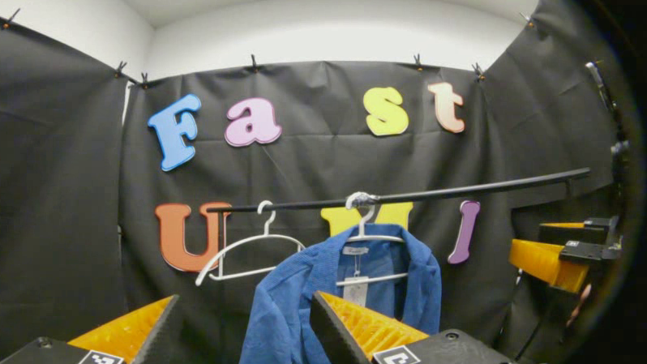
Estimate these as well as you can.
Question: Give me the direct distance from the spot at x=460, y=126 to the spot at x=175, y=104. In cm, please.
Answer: About 124.3 cm.

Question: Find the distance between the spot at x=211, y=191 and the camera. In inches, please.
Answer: About 34.7 in.

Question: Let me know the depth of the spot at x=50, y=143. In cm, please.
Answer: About 48.2 cm.

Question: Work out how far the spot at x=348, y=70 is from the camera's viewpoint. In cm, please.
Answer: About 107.8 cm.

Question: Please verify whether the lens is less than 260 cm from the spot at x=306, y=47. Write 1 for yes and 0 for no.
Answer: 1

